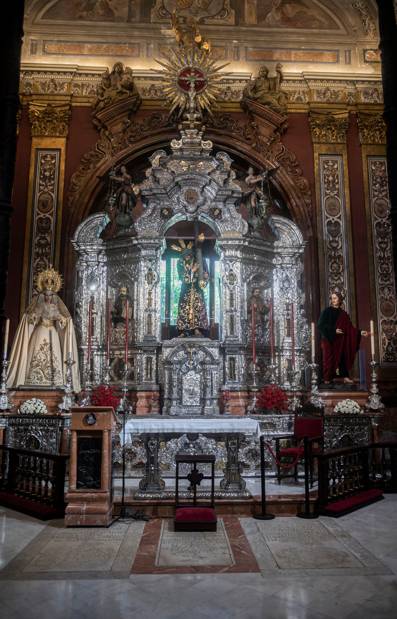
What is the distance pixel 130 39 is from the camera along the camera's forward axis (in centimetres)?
1288

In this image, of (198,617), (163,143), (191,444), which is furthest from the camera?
(163,143)

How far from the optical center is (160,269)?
10.6 metres

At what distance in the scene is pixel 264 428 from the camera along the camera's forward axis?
9.02 meters

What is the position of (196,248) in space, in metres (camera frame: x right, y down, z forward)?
(-0.03, -1.25, 10.73)

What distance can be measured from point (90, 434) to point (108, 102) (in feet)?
27.9

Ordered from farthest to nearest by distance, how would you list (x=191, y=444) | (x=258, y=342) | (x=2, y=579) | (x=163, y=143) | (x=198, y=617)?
(x=163, y=143) → (x=258, y=342) → (x=191, y=444) → (x=2, y=579) → (x=198, y=617)

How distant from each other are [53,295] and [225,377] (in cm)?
373

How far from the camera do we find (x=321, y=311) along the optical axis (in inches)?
453

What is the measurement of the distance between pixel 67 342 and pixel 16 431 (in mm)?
2053

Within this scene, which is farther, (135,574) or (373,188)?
(373,188)

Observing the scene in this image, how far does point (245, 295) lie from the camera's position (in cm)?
1049

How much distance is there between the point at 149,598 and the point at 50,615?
0.74 m

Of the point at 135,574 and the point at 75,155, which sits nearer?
the point at 135,574

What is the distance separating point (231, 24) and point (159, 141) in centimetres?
364

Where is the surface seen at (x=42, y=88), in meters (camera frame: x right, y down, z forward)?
(-3.70, -5.25, 12.42)

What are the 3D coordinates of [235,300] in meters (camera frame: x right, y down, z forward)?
(0.72, -0.17, 10.35)

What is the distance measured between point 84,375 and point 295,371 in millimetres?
4233

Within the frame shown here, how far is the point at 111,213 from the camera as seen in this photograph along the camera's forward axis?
13.0 m

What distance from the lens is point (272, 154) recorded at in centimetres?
1245

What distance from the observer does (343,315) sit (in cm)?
1072

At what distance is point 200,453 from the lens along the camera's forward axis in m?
8.29

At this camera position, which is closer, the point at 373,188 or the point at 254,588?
the point at 254,588
